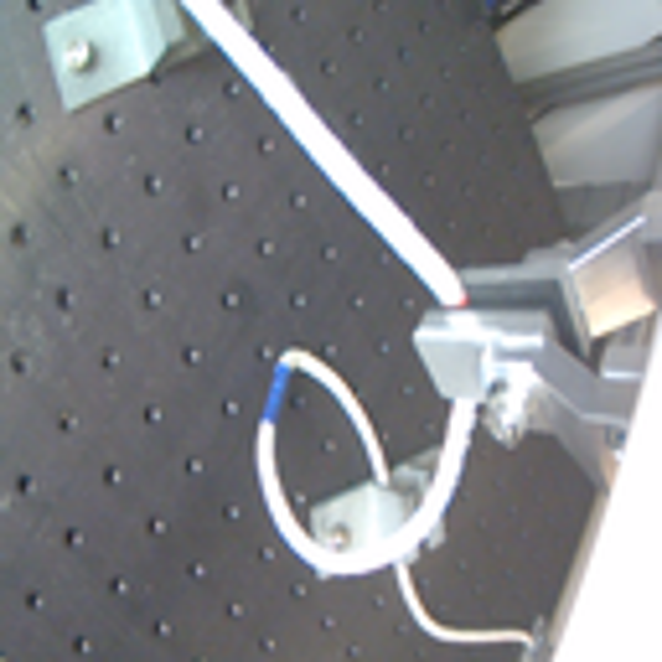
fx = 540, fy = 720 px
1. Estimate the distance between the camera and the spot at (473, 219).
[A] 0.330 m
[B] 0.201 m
A
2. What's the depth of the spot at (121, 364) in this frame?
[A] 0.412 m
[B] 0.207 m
B
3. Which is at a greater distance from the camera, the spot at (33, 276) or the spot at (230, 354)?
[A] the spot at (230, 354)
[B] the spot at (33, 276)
A
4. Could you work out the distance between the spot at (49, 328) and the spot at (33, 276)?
0.016 m
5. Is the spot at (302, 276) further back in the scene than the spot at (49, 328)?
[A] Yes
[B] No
A
